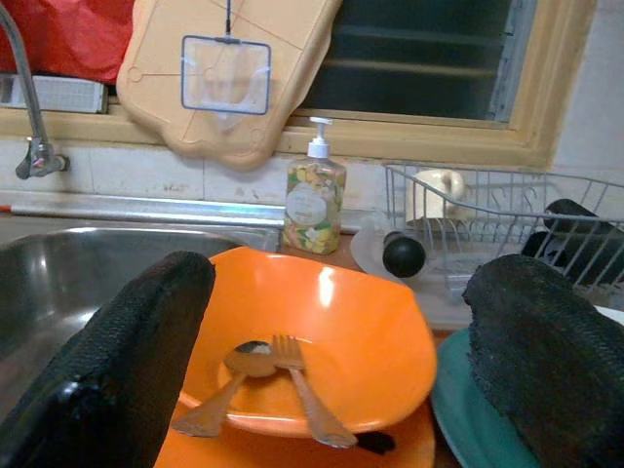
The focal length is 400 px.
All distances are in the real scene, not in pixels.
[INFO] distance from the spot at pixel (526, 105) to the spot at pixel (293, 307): 56.4 cm
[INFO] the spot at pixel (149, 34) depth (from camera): 58.1 cm
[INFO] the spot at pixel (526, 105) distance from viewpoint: 65.4 cm
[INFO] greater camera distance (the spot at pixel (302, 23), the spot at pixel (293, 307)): the spot at pixel (302, 23)
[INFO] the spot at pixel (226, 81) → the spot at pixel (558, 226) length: 46.3 cm
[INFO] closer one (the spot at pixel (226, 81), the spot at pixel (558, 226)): the spot at pixel (558, 226)
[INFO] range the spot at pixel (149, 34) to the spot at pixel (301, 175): 32.2 cm
